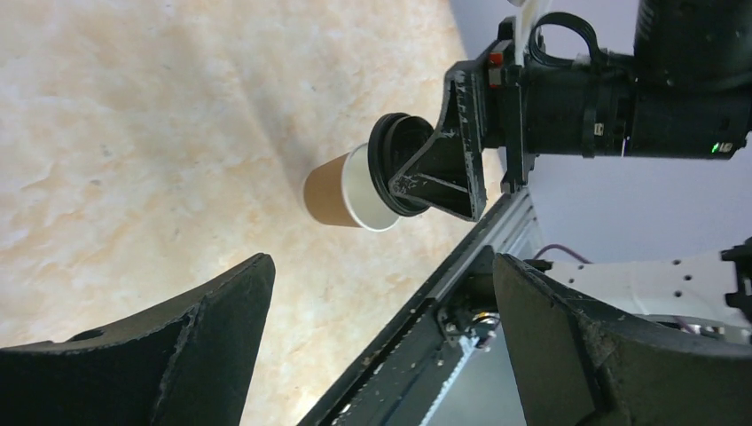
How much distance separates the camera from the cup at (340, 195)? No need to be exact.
35 centimeters.
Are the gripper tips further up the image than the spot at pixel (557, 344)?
Yes.
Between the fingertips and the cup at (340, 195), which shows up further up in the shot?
The cup at (340, 195).
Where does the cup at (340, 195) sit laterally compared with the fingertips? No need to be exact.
Left: 4 centimeters.
